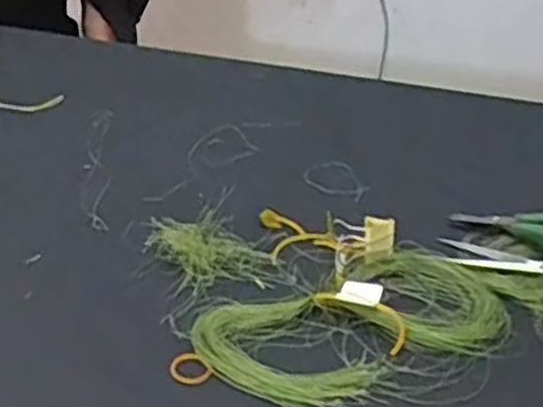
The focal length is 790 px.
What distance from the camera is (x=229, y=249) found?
462 mm

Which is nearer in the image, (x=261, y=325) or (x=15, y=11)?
(x=261, y=325)

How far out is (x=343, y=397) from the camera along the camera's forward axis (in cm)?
36.7

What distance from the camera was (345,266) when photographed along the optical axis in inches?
17.75

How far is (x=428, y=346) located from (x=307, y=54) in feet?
3.746

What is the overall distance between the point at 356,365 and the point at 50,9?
1.005m

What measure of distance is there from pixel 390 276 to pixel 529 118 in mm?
252

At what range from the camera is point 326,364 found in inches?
15.23

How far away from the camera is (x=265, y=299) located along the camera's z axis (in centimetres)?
43.2

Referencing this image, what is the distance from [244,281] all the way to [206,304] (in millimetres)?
27

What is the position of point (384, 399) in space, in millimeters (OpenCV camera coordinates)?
(50, 89, 370)

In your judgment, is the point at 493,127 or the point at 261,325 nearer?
the point at 261,325

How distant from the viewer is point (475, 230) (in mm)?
484

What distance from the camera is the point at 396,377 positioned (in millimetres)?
380

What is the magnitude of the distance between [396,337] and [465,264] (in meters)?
0.079

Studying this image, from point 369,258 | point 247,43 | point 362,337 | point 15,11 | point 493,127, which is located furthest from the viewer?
point 247,43

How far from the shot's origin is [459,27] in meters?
1.306

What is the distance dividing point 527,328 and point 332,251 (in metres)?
0.113

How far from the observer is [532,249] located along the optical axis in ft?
1.507

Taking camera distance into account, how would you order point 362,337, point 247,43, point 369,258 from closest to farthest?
point 362,337 < point 369,258 < point 247,43

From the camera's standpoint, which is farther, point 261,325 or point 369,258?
point 369,258

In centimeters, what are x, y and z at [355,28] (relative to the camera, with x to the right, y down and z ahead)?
(14.3, -30.4, 139.3)

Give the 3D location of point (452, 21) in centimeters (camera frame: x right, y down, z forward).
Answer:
(28.7, -29.2, 129.8)
